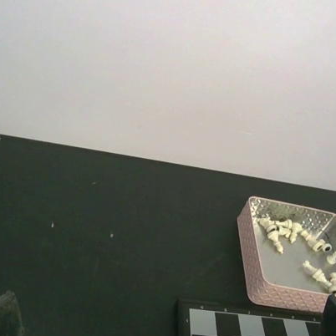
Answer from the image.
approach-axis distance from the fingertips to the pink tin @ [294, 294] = 26.7 centimetres
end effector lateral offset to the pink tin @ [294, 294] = 16.0 centimetres right
